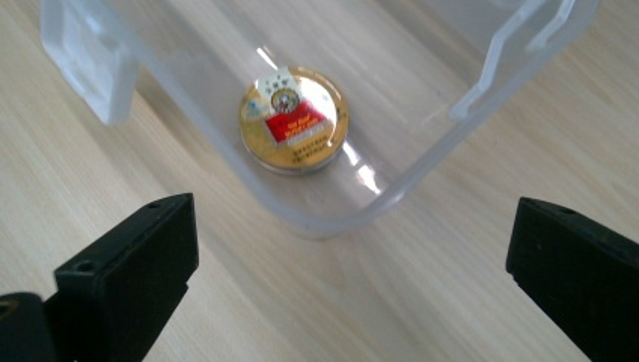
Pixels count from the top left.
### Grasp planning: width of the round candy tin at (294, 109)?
7.4 centimetres

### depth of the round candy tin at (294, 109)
21.5 centimetres

